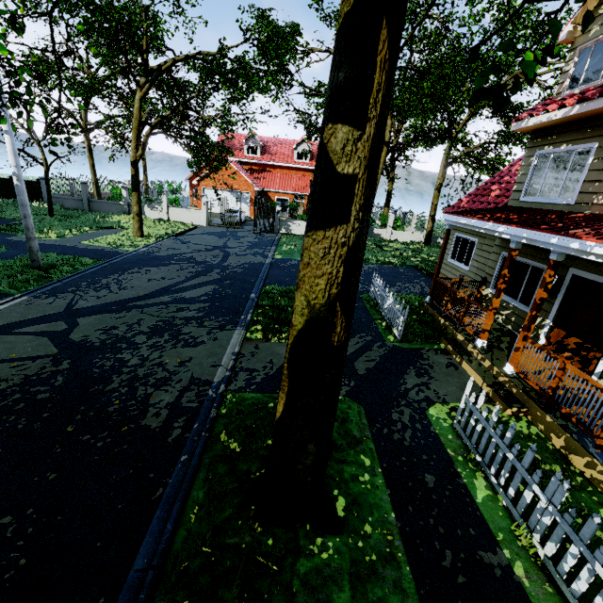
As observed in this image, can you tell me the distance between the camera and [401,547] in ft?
11.9

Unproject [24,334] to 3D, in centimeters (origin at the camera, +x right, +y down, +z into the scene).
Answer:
(-671, 81, 732)

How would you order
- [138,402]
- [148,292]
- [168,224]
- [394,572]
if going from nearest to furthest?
[394,572] < [138,402] < [148,292] < [168,224]

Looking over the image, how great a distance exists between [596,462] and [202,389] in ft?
22.2

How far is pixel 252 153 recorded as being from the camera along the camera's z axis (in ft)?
143

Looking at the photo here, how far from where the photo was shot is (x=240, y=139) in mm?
38781

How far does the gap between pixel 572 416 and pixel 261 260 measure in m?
14.1

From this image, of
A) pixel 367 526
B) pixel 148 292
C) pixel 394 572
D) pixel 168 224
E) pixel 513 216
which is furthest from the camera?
pixel 168 224

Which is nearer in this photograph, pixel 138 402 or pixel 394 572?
pixel 394 572

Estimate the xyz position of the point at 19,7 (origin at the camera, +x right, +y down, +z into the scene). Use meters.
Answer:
(-8.50, -8.87, 9.08)

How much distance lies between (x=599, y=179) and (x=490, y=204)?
564cm

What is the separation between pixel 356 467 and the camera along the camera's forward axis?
4.64 meters

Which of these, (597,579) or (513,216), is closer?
(597,579)

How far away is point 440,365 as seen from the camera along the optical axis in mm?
7648

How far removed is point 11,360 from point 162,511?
5192mm

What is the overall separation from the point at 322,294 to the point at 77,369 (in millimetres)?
5970

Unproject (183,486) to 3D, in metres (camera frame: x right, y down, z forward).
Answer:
(-1.63, 2.55, 4.15)

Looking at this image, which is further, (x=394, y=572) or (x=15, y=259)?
(x=15, y=259)

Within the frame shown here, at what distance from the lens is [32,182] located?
24.9m

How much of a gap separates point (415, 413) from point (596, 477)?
2.68m

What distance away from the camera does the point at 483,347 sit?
309 inches

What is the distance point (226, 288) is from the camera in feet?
38.8

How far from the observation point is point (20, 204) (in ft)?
34.4
